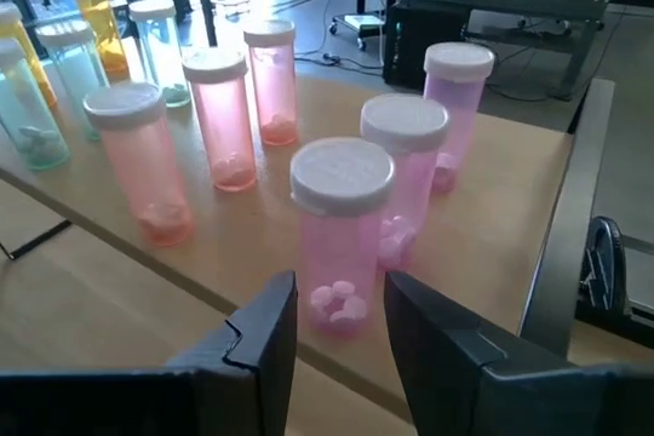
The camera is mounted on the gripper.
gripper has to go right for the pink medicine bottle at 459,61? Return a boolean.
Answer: True
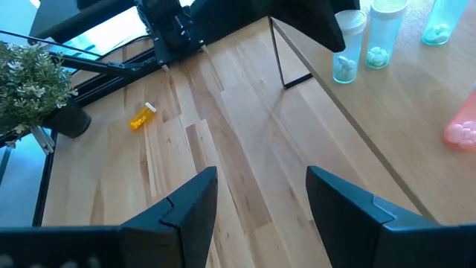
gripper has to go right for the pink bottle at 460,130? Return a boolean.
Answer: True
